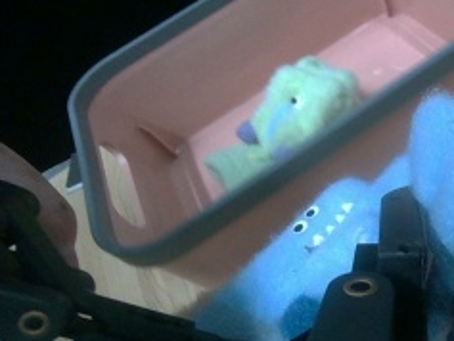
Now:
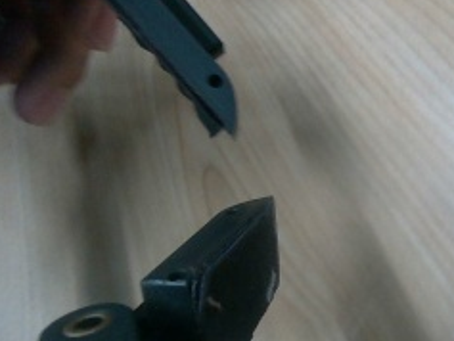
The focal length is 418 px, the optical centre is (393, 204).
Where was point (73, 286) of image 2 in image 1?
out of view
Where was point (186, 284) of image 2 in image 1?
on the gripper
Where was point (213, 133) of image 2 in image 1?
moved
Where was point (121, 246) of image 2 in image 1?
out of view
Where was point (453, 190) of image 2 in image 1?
out of view
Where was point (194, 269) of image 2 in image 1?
on the gripper
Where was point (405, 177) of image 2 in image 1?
out of view
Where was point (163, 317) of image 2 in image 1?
on the gripper
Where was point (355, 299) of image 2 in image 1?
out of view
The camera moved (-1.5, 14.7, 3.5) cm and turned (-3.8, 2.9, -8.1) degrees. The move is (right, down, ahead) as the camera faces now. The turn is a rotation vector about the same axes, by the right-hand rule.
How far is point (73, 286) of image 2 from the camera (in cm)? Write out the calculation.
Match in image 1: out of view, so can't triangulate
Estimated depth: about 15.1 cm
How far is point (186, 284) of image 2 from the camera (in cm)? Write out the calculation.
Match in image 1: it moves with the camera, so can't triangulate
Estimated depth: about 6.0 cm
